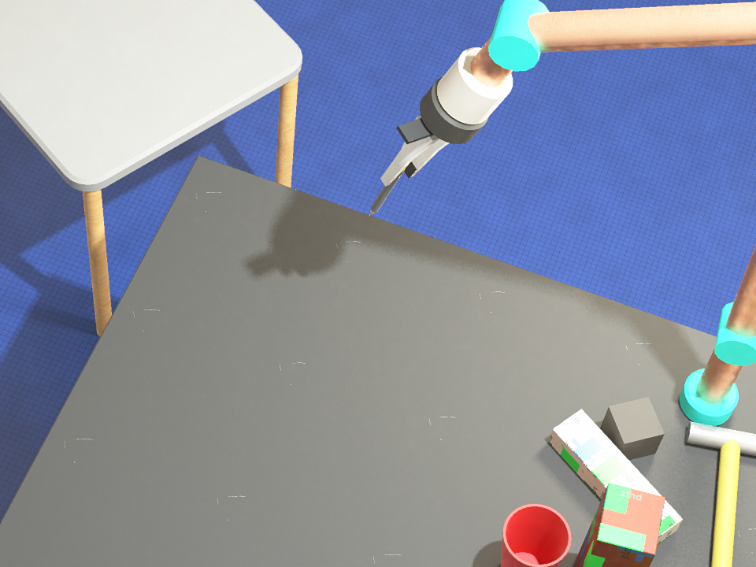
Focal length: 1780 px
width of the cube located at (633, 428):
0.07 metres
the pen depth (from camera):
2.10 metres
